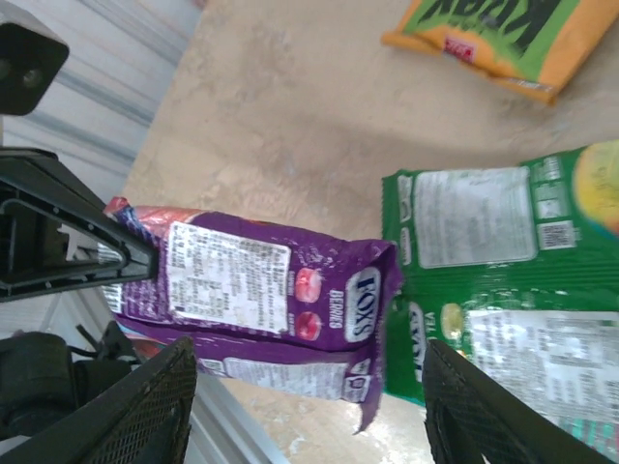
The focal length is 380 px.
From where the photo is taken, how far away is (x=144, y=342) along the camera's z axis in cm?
19.3

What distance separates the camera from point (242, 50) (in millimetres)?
490

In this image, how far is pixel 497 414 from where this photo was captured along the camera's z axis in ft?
0.21

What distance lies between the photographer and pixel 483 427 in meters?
0.07

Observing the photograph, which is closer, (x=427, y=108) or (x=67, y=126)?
(x=427, y=108)

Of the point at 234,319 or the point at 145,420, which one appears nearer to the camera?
the point at 145,420

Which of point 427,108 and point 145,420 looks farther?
point 427,108

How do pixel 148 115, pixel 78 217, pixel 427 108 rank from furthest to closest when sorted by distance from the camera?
pixel 148 115 > pixel 427 108 > pixel 78 217

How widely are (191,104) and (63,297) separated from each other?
395 millimetres

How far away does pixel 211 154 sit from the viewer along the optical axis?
0.47 metres

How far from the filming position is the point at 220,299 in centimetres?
17.7

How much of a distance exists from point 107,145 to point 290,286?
591 mm

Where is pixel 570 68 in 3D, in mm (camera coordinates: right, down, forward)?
(154, -95, 222)

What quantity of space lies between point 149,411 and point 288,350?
0.370 feet

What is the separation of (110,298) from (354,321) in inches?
4.65

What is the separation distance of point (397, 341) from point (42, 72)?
227mm

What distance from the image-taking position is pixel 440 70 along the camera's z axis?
303mm

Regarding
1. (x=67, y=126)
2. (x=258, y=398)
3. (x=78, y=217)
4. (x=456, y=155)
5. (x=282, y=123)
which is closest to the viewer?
(x=78, y=217)

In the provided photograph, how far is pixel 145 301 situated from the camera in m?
0.18

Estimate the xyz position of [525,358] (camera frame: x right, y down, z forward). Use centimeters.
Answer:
(10.0, 5.9, 17.3)

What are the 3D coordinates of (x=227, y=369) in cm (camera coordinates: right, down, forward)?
(-4.1, 7.2, 19.5)

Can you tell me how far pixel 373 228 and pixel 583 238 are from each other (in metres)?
0.16

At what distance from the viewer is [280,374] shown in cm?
19.5
